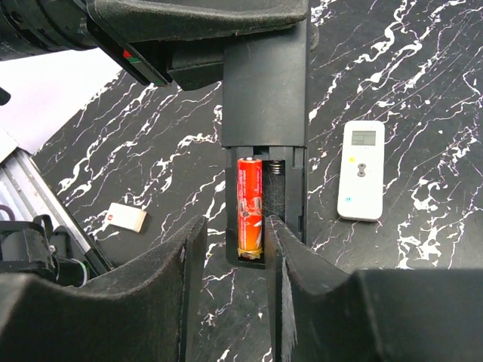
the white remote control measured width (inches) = 2
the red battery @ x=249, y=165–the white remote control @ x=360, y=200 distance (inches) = 11
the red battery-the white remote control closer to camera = red battery
